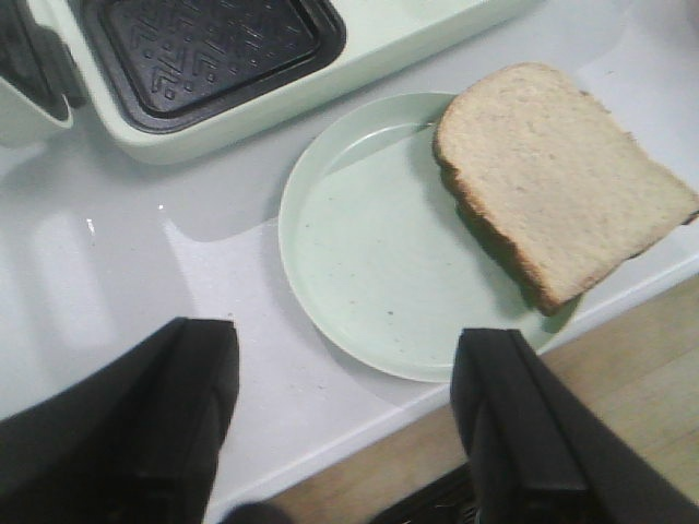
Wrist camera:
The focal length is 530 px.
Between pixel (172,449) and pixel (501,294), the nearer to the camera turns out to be pixel (172,449).
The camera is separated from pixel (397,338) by 0.30 m.
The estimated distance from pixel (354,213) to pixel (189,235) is 0.10 m.
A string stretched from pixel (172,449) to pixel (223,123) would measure 0.24 m.
